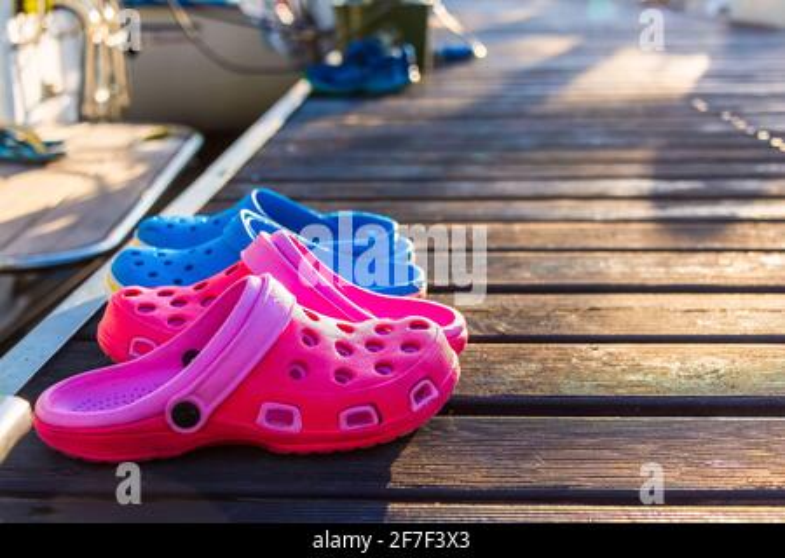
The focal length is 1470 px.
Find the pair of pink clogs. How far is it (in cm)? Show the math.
Pixel: (259, 365)
Opposite edges: (39, 400), (464, 337)
Apparent span = √((464 - 39)² + (400 - 337)²) = 430 px
Physical span ≈ 27.1 cm
Depth = focal length · physical span / apparent span = 1470 · 27.1 / 430 = 92.6 cm
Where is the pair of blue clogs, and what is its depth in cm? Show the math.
Pixel: (271, 213)
Opposite edges: (121, 251), (410, 244)
Apparent span = √((410 - 121)² + (251 - 244)²) = 289 px
Physical span ≈ 22.4 cm
Depth = focal length · physical span / apparent span = 1470 · 22.4 / 289 = 113.9 cm
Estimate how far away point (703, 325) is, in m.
1.129
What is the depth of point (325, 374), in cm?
92.0
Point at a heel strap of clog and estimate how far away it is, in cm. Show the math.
Pixel: (232, 353)
Opposite edges: (175, 429), (281, 286)
Apparent span = √((281 - 175)² + (429 - 286)²) = 178 px
Physical span ≈ 10.8 cm
Depth = focal length · physical span / apparent span = 1470 · 10.8 / 178 = 89.2 cm
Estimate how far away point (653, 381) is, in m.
1.027
